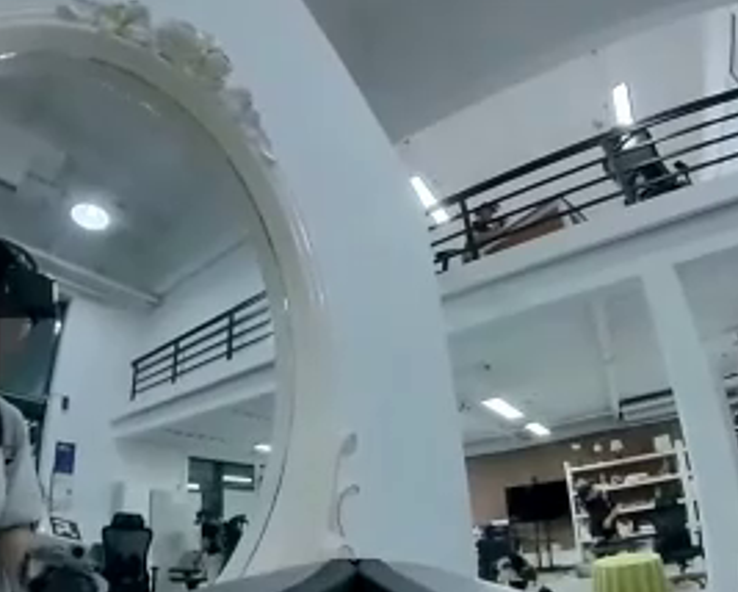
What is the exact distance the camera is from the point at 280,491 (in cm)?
39.5

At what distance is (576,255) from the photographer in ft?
9.32

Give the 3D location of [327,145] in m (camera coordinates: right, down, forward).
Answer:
(-0.076, -0.286, 0.774)

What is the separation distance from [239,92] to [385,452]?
1.746 ft

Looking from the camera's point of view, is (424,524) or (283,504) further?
(424,524)

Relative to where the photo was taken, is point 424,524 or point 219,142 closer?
point 219,142

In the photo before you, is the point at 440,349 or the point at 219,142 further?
the point at 440,349

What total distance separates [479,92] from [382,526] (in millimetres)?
4262

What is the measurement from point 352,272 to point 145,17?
1.471ft

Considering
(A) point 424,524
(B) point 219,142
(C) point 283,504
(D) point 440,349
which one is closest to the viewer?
(C) point 283,504

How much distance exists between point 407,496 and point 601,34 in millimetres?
4404

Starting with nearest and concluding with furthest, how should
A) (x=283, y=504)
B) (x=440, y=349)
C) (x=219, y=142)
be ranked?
(x=283, y=504) < (x=219, y=142) < (x=440, y=349)

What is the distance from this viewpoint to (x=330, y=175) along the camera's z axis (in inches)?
28.83

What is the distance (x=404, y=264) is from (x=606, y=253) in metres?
2.33

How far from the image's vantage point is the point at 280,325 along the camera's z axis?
1.700 ft

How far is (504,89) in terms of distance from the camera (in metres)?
3.88

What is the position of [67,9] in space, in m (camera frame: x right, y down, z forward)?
(-0.289, -0.294, 0.320)

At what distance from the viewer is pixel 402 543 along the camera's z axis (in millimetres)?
540

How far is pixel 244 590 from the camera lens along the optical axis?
0.08 metres

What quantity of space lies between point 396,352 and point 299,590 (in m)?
0.66

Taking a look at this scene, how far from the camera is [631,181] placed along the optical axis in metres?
2.99

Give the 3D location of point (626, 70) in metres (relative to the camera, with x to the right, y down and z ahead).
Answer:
(2.473, -2.238, 3.543)

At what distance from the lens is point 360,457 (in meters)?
0.51
